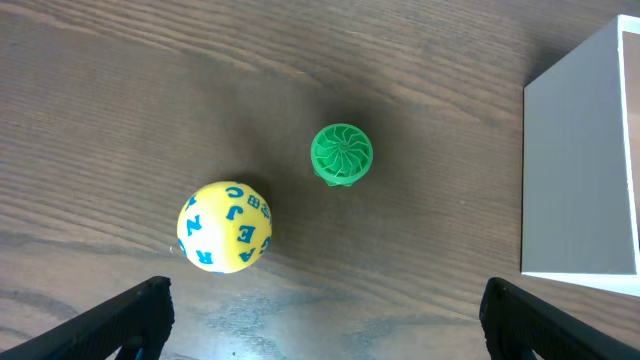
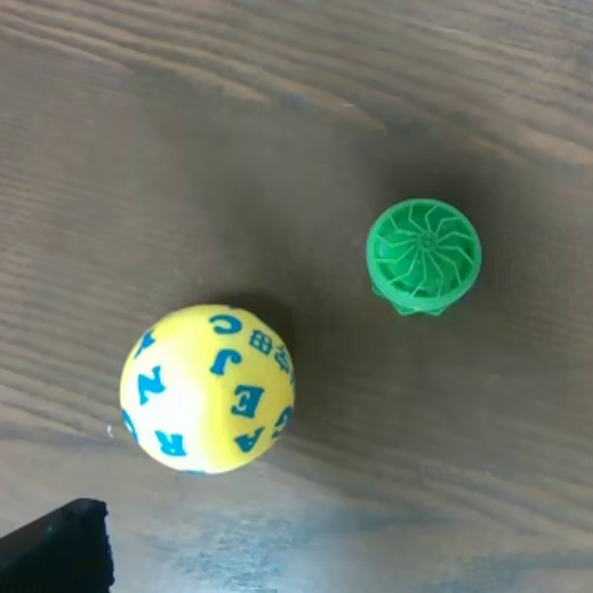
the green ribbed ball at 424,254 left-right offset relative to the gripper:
18 millimeters to the right.
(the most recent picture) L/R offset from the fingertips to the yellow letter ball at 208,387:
60 millimeters to the left.
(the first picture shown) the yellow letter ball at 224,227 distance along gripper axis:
102 millimeters.
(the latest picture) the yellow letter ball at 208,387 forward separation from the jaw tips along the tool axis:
104 millimeters.
